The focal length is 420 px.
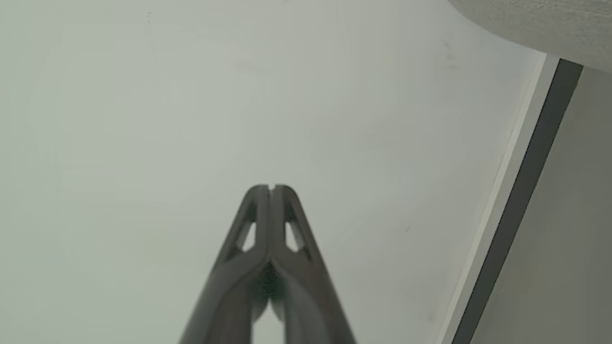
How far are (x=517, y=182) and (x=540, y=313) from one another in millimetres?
213

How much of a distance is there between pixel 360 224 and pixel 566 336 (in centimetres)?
34.1

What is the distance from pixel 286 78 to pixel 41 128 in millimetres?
348

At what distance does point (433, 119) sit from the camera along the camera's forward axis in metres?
0.613

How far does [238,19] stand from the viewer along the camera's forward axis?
1.702 ft

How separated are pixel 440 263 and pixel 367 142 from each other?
271 mm

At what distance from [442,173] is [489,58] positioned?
180mm

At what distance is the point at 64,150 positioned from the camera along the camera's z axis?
0.558 metres

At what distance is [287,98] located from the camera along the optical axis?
1.872ft

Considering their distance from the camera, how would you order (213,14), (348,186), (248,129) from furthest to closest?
(348,186) > (248,129) > (213,14)

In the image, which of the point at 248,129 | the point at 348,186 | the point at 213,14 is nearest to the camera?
the point at 213,14

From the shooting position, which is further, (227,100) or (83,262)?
(83,262)

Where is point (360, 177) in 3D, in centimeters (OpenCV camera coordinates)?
(8.0, 0.9, 63.6)

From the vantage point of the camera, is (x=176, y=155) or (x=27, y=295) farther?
(x=27, y=295)

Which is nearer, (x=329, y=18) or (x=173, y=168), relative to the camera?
(x=329, y=18)

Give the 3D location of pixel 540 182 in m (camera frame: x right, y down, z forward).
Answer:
(0.379, 0.018, 0.687)

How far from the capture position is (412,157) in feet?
2.081

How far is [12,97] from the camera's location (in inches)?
20.40

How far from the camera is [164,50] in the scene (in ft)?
1.712

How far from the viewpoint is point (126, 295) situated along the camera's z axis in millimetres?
675

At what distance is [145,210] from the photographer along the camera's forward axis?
613 mm

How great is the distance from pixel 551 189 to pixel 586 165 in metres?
0.074

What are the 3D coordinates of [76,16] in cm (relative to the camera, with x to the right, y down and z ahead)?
(-29.1, -19.6, 49.0)
